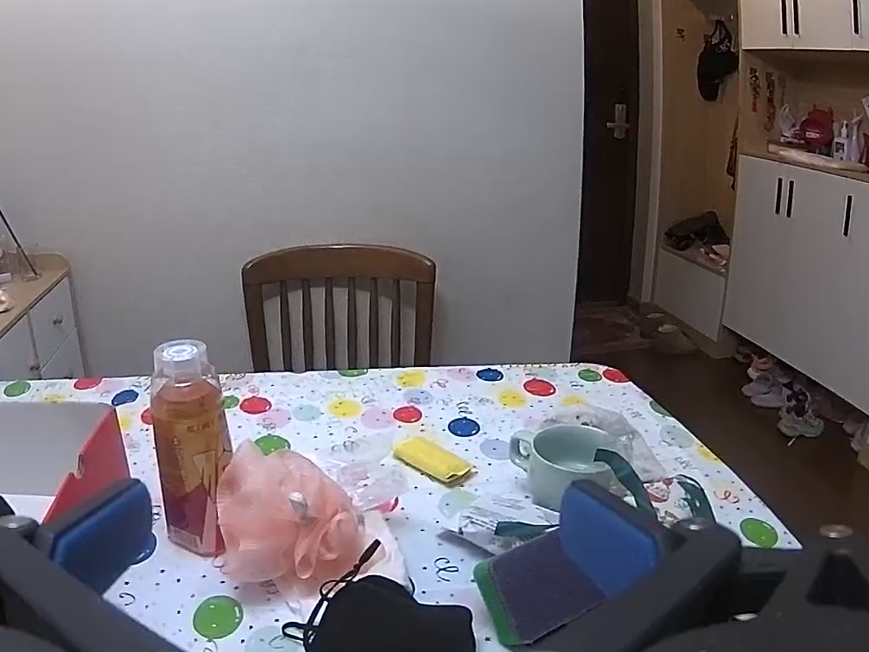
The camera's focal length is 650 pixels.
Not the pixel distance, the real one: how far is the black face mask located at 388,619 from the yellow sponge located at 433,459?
About 25.4 centimetres apart.
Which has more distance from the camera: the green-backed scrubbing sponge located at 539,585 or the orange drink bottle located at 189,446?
My answer is the orange drink bottle.
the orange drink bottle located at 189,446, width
Maybe 6.3 centimetres.
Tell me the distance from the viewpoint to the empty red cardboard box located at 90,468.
50.9 centimetres or so.
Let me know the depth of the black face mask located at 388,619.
42.7 centimetres or so.
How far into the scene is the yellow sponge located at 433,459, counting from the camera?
Roughly 66.4 centimetres.
